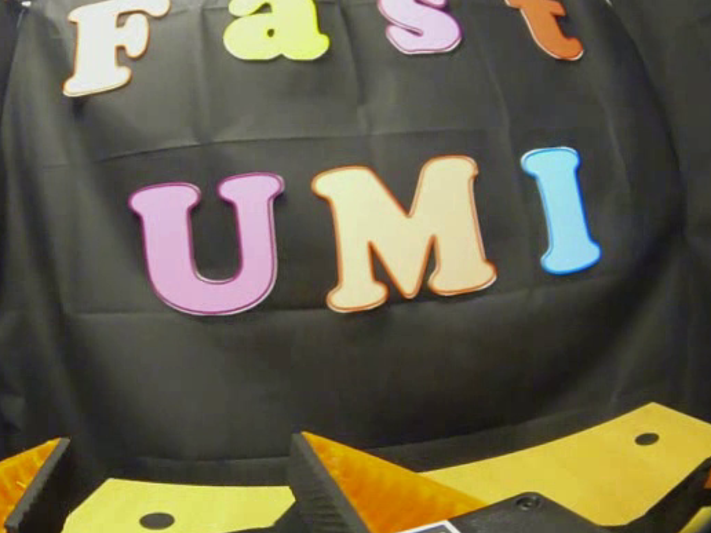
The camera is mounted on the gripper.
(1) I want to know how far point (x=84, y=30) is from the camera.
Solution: About 77.5 centimeters.
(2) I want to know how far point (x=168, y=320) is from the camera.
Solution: About 78.6 centimeters.
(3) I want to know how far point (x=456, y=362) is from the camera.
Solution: About 83.4 centimeters.
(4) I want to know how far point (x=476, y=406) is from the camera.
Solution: About 84.8 centimeters.
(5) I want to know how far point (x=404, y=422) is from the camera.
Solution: About 83.3 centimeters.
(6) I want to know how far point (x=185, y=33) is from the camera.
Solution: About 80.2 centimeters.
